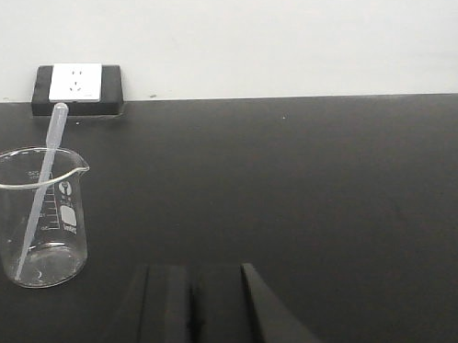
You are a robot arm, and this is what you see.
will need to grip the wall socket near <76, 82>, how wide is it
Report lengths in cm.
8.7 cm wide.
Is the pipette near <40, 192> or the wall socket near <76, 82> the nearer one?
The nearer one is the pipette.
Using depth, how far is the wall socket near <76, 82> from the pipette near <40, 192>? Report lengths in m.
0.516 m
